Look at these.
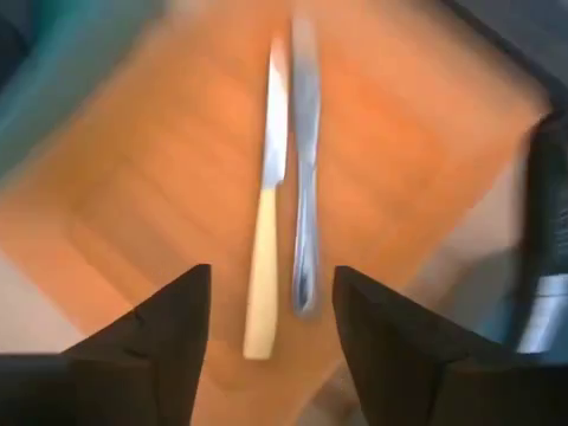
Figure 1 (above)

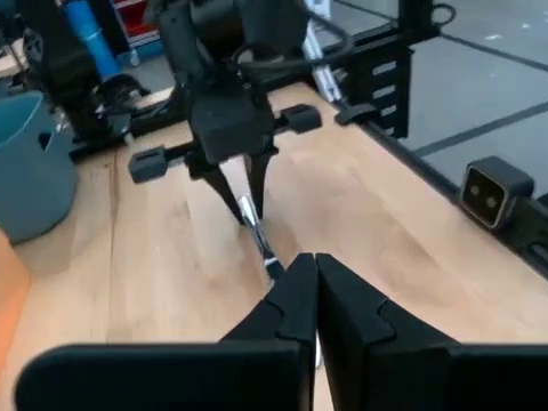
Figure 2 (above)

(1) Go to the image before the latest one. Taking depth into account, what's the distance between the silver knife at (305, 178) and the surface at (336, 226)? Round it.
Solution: Around 0.04 m.
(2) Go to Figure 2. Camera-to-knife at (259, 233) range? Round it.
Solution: It's 0.36 m away.
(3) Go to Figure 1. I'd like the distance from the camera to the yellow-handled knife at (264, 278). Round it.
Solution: Roughly 0.24 m from the viewpoint.
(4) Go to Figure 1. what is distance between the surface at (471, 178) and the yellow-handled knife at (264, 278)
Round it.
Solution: About 0.16 m apart.
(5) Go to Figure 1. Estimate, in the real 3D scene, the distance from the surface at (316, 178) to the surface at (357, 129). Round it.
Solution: About 0.04 m, straight-line.
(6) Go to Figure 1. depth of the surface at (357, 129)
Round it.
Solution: I'd estimate 0.27 m.
